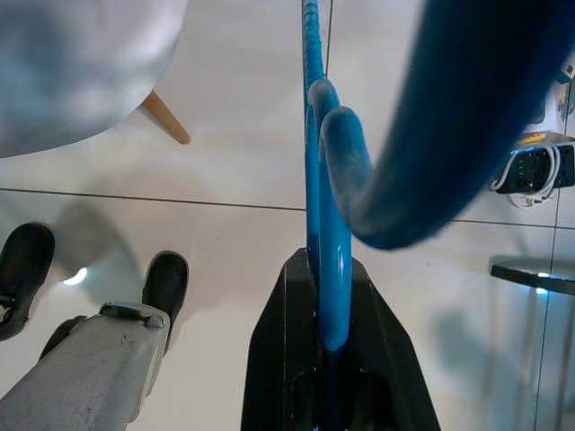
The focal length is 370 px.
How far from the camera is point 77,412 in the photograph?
0.177 m

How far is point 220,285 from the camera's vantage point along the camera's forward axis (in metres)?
0.604

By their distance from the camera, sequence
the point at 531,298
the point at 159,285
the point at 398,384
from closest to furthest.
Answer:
the point at 398,384 → the point at 159,285 → the point at 531,298

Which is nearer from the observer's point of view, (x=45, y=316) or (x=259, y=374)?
(x=259, y=374)

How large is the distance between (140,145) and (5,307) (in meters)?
0.309

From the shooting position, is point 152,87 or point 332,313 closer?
point 332,313

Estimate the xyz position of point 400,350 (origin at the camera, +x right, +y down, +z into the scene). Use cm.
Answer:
(2.1, 2.6, 6.8)

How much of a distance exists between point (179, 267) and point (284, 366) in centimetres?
56.1

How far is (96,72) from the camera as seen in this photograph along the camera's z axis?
219 mm

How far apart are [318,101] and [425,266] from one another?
0.656 metres

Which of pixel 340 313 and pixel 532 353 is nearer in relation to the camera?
pixel 340 313

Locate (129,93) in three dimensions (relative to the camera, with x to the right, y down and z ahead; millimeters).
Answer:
(-104, -78, 239)

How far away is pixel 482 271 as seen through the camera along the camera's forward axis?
70.0cm

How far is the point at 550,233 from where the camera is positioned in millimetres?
732

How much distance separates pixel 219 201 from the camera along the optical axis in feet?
1.947

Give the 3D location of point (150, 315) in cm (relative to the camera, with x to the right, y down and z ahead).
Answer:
(-12.8, 9.8, 33.7)

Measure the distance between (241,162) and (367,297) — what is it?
537 mm

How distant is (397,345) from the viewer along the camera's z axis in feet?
0.225

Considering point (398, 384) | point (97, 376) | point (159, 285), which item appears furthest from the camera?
point (159, 285)

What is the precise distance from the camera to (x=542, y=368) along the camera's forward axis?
743mm

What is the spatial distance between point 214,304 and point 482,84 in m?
0.603

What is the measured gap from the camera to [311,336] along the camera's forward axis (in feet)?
0.220

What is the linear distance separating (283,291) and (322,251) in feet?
0.061
